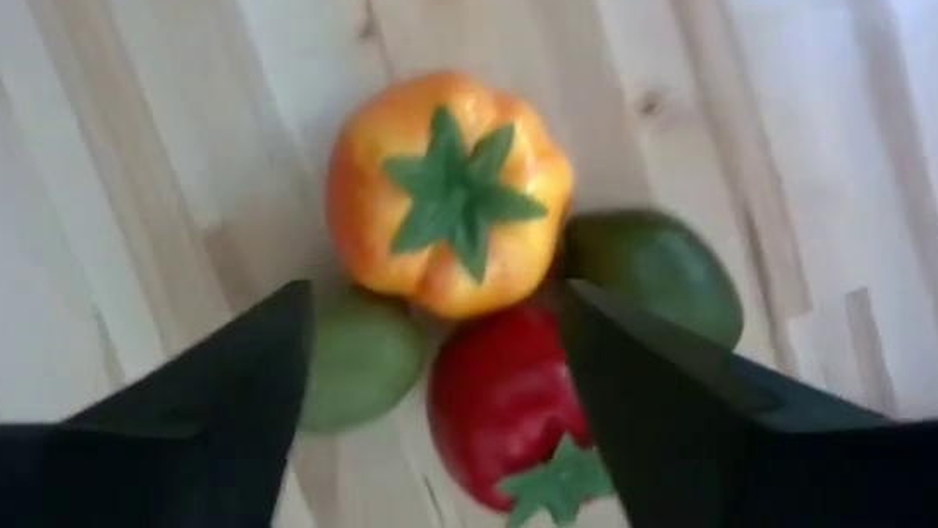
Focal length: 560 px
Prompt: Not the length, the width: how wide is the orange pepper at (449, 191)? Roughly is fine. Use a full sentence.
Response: To fit around the orange pepper at (449, 191), the fingers should spread 7 centimeters.

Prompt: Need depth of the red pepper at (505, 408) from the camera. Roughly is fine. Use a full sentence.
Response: In camera coordinates, the red pepper at (505, 408) has a depth of 18 centimeters.

